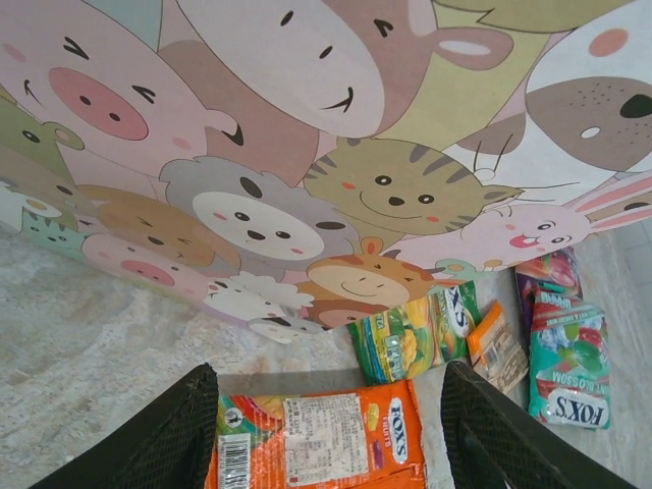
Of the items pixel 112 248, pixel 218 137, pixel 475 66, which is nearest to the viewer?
pixel 475 66

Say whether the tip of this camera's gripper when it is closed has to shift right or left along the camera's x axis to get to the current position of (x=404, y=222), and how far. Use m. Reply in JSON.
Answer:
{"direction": "right", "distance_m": 0.024}

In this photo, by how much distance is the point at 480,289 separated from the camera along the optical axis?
17.17 inches

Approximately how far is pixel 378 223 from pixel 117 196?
0.330 ft

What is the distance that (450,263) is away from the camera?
0.492 feet

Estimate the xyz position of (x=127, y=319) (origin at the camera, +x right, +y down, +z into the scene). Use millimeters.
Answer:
(-118, 44, 238)

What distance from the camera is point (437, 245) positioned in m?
0.138

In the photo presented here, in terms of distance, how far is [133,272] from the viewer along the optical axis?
0.748 feet

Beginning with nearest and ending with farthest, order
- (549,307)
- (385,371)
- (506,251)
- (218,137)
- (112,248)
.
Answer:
(218,137) < (506,251) < (112,248) < (385,371) < (549,307)

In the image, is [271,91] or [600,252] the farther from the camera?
[600,252]

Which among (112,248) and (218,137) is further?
(112,248)

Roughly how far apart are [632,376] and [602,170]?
2.069ft

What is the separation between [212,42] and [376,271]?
0.352 ft

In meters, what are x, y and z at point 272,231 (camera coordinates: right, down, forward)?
(-0.020, -0.005, 0.150)

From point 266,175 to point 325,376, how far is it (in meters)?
0.214

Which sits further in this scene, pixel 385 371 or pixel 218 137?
pixel 385 371

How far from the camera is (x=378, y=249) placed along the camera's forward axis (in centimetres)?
14.8

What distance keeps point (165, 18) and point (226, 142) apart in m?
0.035

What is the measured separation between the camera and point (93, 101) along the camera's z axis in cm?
11.0

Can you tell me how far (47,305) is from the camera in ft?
0.718

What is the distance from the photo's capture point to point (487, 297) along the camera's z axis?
0.438m

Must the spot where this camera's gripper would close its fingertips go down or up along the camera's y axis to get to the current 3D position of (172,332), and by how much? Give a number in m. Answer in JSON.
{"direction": "down", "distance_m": 0.021}

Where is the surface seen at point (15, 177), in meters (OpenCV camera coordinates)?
(-0.126, -0.028, 0.161)

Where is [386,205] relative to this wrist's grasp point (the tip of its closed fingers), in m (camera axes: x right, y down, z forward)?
(0.017, -0.045, 0.026)

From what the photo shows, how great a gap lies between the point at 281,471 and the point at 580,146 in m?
0.223

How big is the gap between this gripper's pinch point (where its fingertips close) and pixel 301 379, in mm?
202

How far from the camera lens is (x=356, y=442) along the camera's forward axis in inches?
10.15
